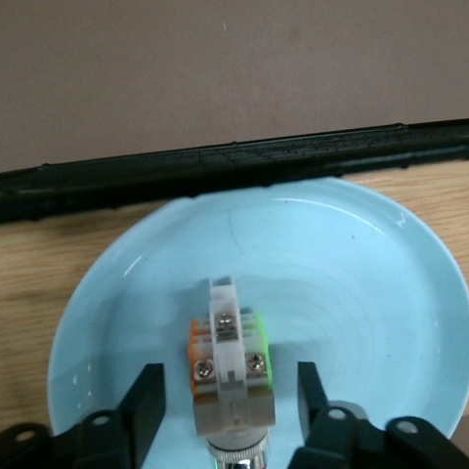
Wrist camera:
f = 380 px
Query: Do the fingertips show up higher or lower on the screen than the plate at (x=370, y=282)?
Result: lower
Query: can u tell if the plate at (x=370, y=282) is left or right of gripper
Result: right
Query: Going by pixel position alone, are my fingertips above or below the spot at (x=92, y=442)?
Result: above
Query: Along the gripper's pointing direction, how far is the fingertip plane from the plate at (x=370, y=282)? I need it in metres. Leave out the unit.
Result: 0.019
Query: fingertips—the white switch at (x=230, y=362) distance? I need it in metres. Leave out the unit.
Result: 0.031
